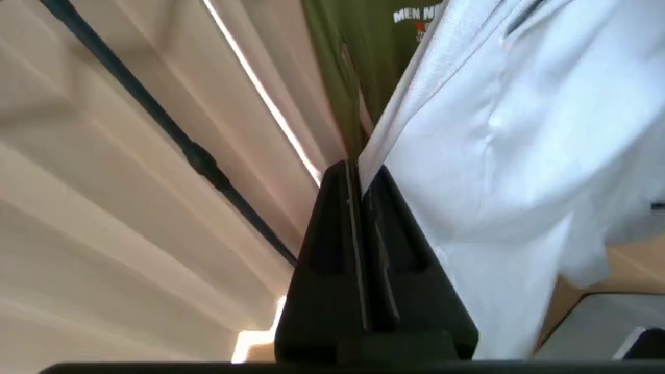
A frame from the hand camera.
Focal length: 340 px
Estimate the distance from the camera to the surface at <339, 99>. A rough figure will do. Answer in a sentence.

The surface at <339, 99> sits about 0.83m away.

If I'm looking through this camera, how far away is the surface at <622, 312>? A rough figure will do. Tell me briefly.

Roughly 0.70m from the viewpoint.

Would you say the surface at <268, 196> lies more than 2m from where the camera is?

No.

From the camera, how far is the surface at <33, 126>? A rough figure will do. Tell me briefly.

0.51m, roughly.

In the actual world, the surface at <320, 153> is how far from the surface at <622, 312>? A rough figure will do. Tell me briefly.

Best guess: 0.76m.

